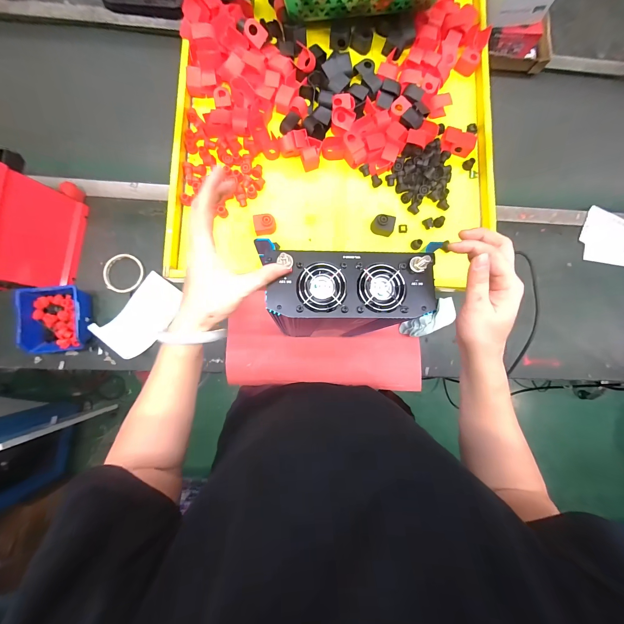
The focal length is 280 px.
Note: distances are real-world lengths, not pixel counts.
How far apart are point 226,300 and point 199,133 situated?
1.432 feet

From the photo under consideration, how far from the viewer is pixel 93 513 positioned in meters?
0.200

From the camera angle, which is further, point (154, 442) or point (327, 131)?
point (327, 131)

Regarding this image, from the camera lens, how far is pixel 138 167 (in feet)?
2.678

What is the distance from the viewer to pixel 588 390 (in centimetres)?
133.7

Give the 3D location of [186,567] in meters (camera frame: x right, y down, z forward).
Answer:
(-0.073, 0.148, 0.161)

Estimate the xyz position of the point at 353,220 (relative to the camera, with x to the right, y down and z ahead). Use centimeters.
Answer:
(8.4, -18.5, 56.6)

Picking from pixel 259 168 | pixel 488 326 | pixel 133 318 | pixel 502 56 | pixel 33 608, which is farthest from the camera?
pixel 502 56

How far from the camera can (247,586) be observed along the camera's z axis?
15.4 centimetres

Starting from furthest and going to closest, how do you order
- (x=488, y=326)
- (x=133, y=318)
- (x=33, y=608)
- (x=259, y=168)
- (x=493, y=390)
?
(x=133, y=318)
(x=259, y=168)
(x=493, y=390)
(x=488, y=326)
(x=33, y=608)

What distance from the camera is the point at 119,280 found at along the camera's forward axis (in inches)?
25.10

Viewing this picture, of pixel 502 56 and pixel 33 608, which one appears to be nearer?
pixel 33 608

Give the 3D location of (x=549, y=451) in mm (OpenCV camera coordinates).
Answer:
(1337, 784, 1570)

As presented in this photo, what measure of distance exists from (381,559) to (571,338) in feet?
2.638

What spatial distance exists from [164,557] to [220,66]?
2.363ft

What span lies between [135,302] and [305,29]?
2.161 feet

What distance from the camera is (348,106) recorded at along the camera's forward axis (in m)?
0.542

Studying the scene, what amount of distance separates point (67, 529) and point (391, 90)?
75.7 cm

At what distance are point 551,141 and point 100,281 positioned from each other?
4.523ft

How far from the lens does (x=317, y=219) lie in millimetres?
553

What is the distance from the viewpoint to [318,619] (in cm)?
15.0

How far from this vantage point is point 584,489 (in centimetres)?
148.3

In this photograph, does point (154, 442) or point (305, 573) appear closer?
point (305, 573)
